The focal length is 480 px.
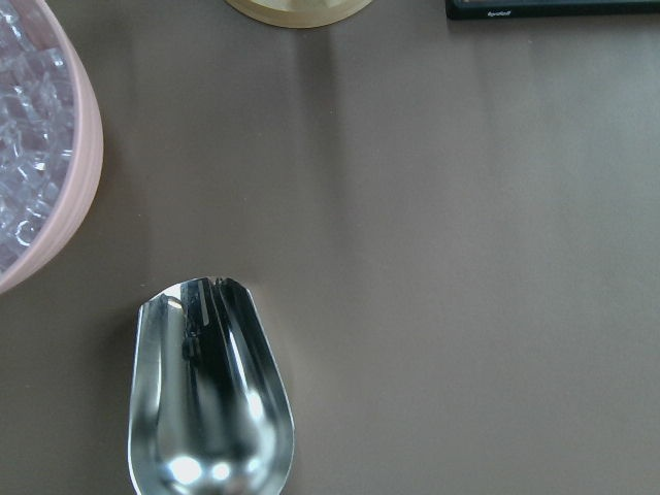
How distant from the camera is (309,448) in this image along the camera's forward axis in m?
0.318

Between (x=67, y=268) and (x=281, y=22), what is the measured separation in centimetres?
22.0

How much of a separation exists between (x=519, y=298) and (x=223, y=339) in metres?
0.200

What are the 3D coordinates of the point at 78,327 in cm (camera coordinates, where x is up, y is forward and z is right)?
(-5.4, 31.7, -16.8)

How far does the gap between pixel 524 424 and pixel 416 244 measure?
0.466 ft

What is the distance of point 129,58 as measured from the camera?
32.4 cm

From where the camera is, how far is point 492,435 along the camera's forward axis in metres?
0.322

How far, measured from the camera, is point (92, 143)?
246 millimetres

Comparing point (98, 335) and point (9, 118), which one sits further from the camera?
point (98, 335)

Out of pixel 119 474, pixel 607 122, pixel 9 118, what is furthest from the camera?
pixel 607 122

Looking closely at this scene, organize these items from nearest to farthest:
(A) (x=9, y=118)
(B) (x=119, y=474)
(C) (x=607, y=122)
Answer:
1. (A) (x=9, y=118)
2. (B) (x=119, y=474)
3. (C) (x=607, y=122)

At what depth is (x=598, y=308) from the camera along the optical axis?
1.077ft

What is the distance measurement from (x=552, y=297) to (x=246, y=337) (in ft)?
0.682

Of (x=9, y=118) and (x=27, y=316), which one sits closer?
(x=9, y=118)

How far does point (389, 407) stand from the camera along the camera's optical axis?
32.1 cm

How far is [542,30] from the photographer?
335 millimetres

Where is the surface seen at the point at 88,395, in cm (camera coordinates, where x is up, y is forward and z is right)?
(-9.9, 31.5, -16.1)

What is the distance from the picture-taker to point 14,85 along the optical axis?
10.99 inches

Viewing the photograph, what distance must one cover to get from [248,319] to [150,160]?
12.7 cm

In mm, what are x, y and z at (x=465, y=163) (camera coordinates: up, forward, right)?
(57, 330, 93)

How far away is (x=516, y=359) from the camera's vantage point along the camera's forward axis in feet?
1.067

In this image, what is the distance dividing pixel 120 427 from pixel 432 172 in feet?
0.887
